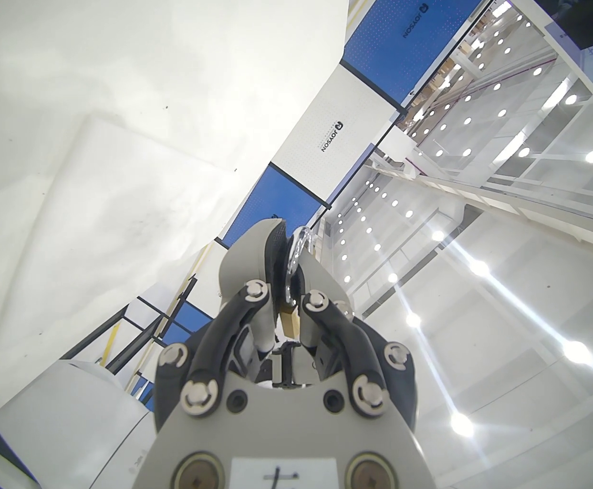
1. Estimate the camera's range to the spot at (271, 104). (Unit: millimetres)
approx. 347 mm
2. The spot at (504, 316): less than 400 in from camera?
yes
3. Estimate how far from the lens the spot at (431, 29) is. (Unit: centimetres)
approx. 229.7 cm
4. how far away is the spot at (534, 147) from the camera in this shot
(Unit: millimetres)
approx. 5108 mm
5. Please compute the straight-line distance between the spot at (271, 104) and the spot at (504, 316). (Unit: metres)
approx. 6.528 m
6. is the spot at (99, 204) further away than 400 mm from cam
no
